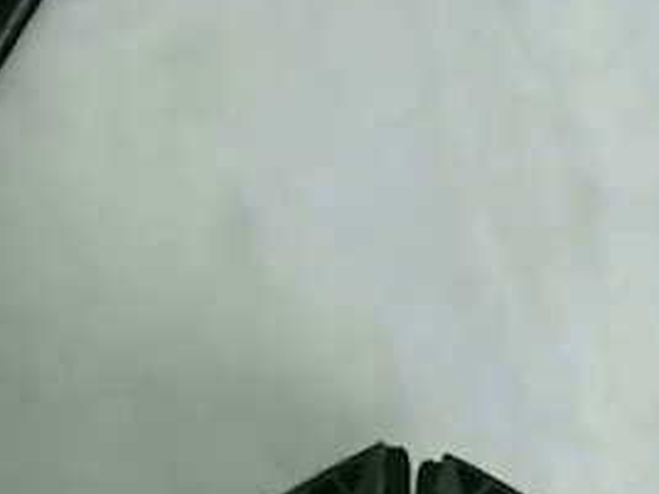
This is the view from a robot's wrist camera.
Prompt: The spot at (239, 52) to the spot at (623, 423), how far (inches)?
Response: approx. 2.6 inches

Prompt: Distance from the spot at (77, 448) to the spot at (377, 106) (inches)?
Response: approx. 2.2 inches

Prompt: depth of the spot at (404, 70)
Answer in inches.
Response: approx. 5.4 inches

Prompt: What distance is there between the spot at (315, 40) and the spot at (404, 70) (inches)?
Response: approx. 0.4 inches

Prompt: Need depth of the spot at (239, 52) from the camera. Answer in inches.
Response: approx. 5.4 inches

Prompt: In this image, is the spot at (635, 406) over 10 inches away from the camera? Yes or no?
Response: no

Prompt: Quick one: depth of the spot at (623, 423) (inches)?
Response: approx. 5.3 inches

